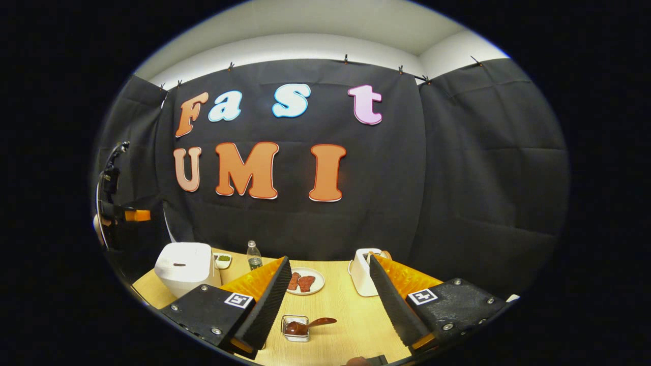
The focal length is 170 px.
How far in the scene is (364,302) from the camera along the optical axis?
17.83 inches

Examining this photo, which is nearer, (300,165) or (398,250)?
(300,165)

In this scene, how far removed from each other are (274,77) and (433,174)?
3.501ft

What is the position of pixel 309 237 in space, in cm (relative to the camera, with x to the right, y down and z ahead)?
(-9.7, 30.3, 82.2)

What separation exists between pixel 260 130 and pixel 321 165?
0.367 metres

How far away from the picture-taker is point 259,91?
680 mm

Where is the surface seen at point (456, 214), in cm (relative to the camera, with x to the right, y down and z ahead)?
(61.6, 15.1, 59.1)

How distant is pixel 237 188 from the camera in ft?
2.446

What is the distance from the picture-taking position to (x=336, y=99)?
28.57 inches

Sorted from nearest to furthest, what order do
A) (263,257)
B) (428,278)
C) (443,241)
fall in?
(428,278) < (443,241) < (263,257)

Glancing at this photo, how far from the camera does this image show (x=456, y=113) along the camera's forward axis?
1.899 feet

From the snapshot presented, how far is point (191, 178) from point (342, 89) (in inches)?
40.41

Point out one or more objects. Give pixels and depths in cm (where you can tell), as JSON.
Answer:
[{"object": "small dish", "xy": [223, 260], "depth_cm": 65.0}, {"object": "wooden spoon", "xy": [311, 323]}, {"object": "plastic bottle", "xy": [253, 255], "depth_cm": 55.5}, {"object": "cooker", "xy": [183, 266]}]

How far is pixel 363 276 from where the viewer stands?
0.491 metres

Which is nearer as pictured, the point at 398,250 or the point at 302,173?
the point at 302,173

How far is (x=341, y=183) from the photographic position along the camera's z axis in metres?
0.788

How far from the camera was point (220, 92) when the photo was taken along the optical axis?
2.155 ft

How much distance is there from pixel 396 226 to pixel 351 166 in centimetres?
46.5
